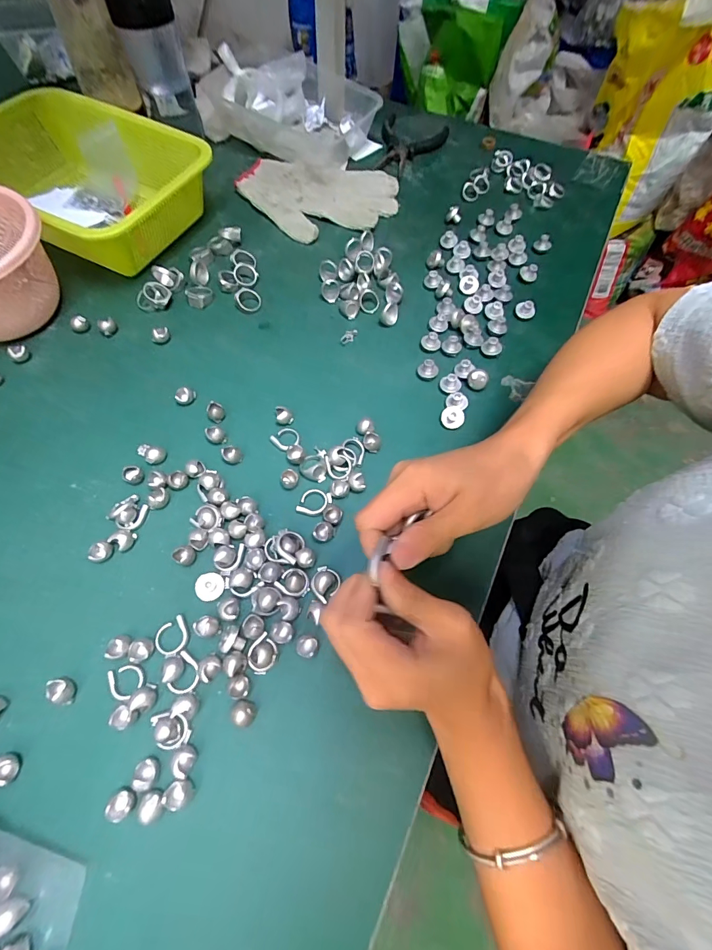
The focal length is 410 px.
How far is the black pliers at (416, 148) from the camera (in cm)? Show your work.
Opposite edges: (381, 127), (446, 142)
Physical size across the line of sight ≈ 9.6 cm
Size in pixels = √((446 - 381)² + (142 - 127)²) = 67 px
Depth = focal length × physical size / size in pixels = 410 × 9.6 / 67 = 58.7 cm
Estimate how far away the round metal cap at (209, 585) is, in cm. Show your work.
Opposite edges: (194, 587), (225, 587)
Physical size across the line of sight ≈ 2.4 cm
Size in pixels = 225 - 194 = 31 px
Depth = focal length × physical size / size in pixels = 410 × 2.4 / 31 = 31.7 cm
